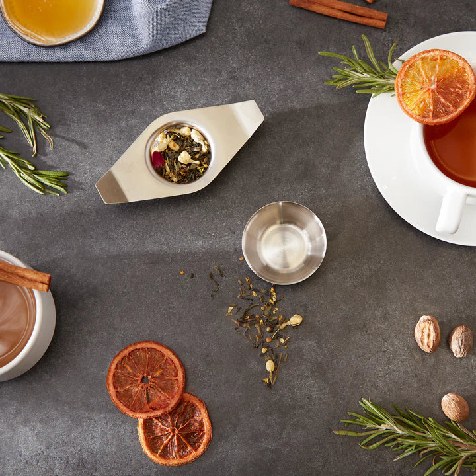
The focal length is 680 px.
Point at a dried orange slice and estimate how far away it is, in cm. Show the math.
Location: (145, 379)
Edges: (109, 394), (182, 365)
Size in the image = sqrt((182 - 109)^2 + (394 - 365)^2) = 79 px
Real size: about 5.5 cm
Distance from the camera = focal length * real size / size in the image = 680 * 5.5 / 79 = 47.3 cm
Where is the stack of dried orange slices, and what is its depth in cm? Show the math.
Location: (159, 402)
Edges: (126, 347), (192, 459)
Size in the image = sqrt((192 - 126)^2 + (459 - 347)^2) = 130 px
Real size: about 9.1 cm
Distance from the camera = focal length * real size / size in the image = 680 * 9.1 / 130 = 47.6 cm
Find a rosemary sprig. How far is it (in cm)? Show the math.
Location: (364, 71)
Edges: (318, 53), (396, 75)
Size in the image = sqrt((396 - 318)^2 + (75 - 53)^2) = 81 px
Real size: about 5.5 cm
Distance from the camera = focal length * real size / size in the image = 680 * 5.5 / 81 = 46.2 cm
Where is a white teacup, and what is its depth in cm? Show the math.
Location: (441, 186)
Edges: (414, 125), (457, 231)
Size in the image = sqrt((457 - 414)^2 + (231 - 125)^2) = 114 px
Real size: about 7.2 cm
Distance from the camera = focal length * real size / size in the image = 680 * 7.2 / 114 = 42.9 cm
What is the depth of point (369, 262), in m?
0.487
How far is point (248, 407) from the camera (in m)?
0.480
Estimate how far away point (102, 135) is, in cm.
49.2
